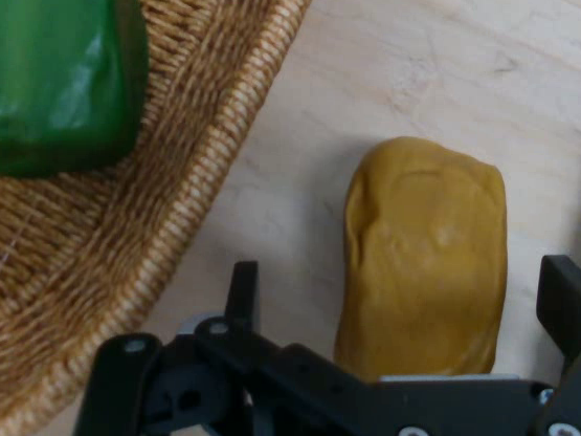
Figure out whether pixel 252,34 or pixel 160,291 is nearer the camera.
Pixel 160,291, I think.
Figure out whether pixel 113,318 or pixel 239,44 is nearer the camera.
Pixel 113,318, I think.
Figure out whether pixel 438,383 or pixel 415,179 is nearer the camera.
Pixel 438,383, I think.
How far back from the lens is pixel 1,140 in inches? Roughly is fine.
Somewhere near 7 inches.
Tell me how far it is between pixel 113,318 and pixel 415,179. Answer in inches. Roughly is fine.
Approximately 4 inches.
